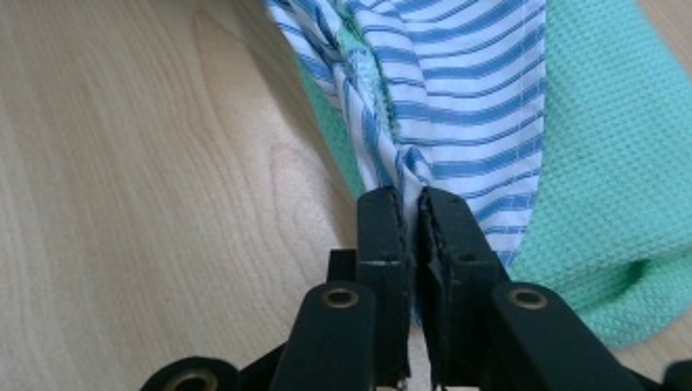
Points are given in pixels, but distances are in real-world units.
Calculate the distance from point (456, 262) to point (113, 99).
The direct distance between point (456, 262) and point (113, 99) works out to 12.0 cm.
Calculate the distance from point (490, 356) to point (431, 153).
The direct distance between point (490, 356) and point (431, 153) works out to 6.0 cm.
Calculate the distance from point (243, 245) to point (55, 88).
The direct distance between point (243, 245) and point (55, 88) works out to 7.6 cm.
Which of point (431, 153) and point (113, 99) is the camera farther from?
Of point (431, 153) and point (113, 99), the one sitting further away is point (113, 99).
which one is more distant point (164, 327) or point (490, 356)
Between point (490, 356) and point (164, 327), the one that lies farther from the camera is point (164, 327).
